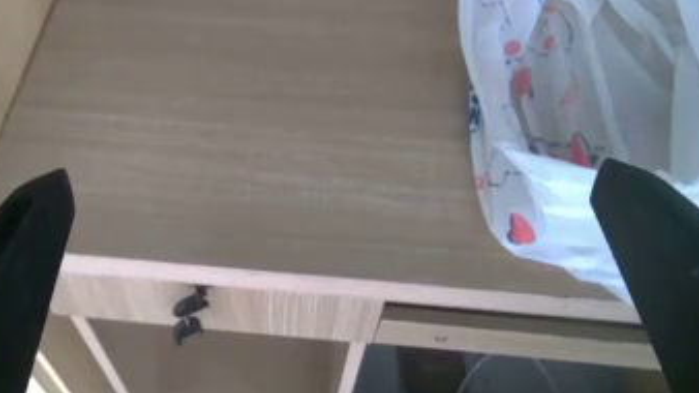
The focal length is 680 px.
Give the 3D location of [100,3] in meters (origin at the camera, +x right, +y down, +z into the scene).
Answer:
(-0.226, -0.175, 0.602)

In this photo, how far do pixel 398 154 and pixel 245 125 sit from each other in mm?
122

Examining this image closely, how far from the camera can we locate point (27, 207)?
0.342ft

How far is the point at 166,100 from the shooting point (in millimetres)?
544

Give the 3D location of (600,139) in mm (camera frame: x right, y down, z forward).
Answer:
(193, -44, 565)

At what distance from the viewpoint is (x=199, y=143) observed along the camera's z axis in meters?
0.52

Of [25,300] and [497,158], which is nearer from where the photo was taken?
[25,300]

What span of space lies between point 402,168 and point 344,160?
4.4 cm

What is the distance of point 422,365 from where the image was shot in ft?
3.85

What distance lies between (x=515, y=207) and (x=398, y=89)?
0.17 metres

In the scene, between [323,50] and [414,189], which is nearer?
[414,189]

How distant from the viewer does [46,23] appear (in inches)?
22.80

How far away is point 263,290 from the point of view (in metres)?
0.51

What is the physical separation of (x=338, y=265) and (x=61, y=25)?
0.33 metres

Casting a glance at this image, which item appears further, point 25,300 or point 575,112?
point 575,112

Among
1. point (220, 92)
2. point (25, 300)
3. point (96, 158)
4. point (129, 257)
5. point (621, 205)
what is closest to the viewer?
point (25, 300)

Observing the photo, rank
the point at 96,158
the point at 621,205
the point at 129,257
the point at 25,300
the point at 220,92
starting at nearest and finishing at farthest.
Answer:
1. the point at 25,300
2. the point at 621,205
3. the point at 129,257
4. the point at 96,158
5. the point at 220,92

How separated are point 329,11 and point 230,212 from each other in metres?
0.23

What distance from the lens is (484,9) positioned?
21.90 inches

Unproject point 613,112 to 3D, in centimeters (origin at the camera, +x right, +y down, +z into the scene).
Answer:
(20.8, -6.6, 57.9)

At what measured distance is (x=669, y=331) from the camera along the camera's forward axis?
11.0cm

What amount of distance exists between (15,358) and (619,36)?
2.010ft

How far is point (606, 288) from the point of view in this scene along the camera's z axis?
1.572ft
